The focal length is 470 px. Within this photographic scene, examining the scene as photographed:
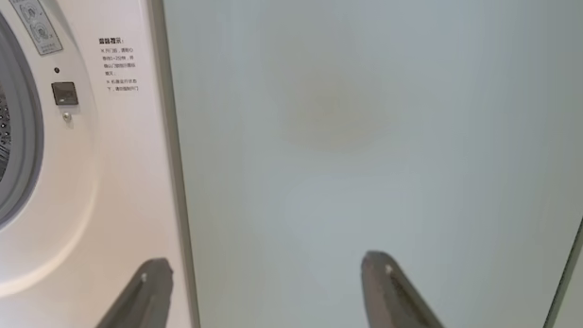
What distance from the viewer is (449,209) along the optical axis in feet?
1.564

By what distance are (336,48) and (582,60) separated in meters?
0.213

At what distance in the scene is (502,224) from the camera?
0.484 meters

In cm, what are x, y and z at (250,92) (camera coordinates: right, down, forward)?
(-3.7, -6.4, 42.5)

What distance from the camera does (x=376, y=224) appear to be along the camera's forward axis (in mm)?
481

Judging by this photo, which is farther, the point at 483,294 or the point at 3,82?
the point at 483,294

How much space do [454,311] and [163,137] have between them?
0.375 meters

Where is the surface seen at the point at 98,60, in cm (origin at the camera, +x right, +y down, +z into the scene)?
(-16.9, -9.1, 40.9)

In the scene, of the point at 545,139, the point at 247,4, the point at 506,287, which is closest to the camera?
the point at 247,4

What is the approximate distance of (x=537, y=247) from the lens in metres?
0.496

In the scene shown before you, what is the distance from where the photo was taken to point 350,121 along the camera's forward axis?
1.433ft

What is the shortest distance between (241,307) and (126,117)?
0.248 metres

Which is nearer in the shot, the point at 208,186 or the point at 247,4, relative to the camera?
the point at 247,4

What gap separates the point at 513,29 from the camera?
40.9cm

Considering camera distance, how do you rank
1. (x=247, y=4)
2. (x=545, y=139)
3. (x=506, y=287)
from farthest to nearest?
(x=506, y=287) > (x=545, y=139) > (x=247, y=4)

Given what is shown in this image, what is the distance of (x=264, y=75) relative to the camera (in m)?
0.419

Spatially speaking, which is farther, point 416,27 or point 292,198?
point 292,198

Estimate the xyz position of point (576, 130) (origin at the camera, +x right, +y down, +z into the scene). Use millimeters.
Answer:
(265, -30, 446)

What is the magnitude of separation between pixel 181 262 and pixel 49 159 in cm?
17.4

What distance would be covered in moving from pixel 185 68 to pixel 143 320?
357mm

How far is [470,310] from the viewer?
530 millimetres

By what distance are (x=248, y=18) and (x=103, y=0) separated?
121mm

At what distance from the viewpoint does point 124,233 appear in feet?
1.583
